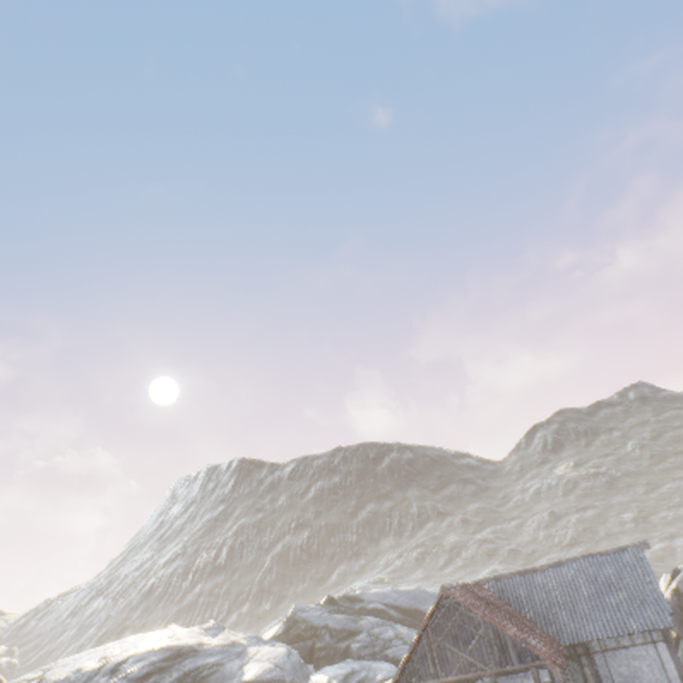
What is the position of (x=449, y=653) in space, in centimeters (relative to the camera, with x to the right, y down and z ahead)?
(384, 1131, 1959)

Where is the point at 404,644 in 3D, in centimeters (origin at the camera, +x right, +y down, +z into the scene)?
(397, 1950, 3465)

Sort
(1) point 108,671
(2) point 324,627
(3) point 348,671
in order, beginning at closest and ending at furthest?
1. (1) point 108,671
2. (3) point 348,671
3. (2) point 324,627

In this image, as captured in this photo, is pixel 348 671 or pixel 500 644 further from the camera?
pixel 348 671

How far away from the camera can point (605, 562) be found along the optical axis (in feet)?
81.1

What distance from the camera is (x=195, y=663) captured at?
1158 inches

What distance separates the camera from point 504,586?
25752 millimetres

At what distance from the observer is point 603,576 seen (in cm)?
2417

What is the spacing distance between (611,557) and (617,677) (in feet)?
15.7

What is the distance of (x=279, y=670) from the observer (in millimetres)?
29052

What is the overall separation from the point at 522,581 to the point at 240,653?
17.1 meters

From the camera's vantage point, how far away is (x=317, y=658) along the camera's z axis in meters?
36.0

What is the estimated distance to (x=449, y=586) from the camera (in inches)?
802

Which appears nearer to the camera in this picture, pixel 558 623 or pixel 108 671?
pixel 558 623

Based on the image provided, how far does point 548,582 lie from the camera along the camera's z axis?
2503 centimetres

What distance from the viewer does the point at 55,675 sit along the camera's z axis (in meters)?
29.6

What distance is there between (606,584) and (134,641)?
1046 inches

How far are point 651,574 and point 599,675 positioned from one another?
465 cm

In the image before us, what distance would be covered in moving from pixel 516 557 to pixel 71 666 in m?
64.4

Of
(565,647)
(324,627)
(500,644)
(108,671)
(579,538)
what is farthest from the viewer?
(579,538)

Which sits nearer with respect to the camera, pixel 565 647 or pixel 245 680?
pixel 565 647

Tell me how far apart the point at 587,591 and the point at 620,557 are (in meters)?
2.25

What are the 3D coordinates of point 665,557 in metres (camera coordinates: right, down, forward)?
(38.29, 26.00, 65.68)
